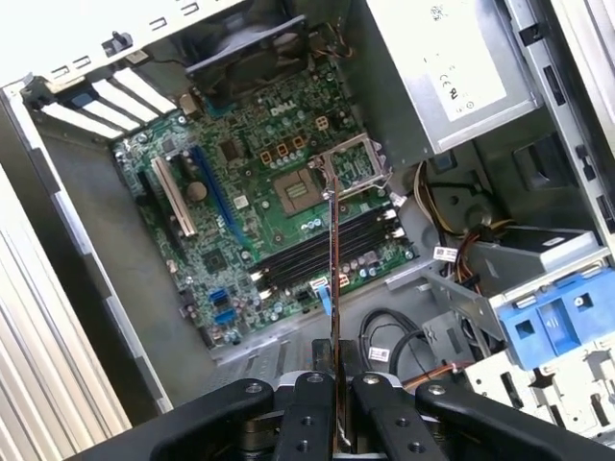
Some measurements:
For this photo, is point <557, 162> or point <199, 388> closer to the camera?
Closer: point <557, 162>
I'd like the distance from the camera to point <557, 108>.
Approximately 9.6 inches.
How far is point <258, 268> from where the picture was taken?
Roughly 15.3 inches from the viewpoint.
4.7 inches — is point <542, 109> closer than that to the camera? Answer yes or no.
No.
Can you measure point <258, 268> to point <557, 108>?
That's roughly 11.1 inches.
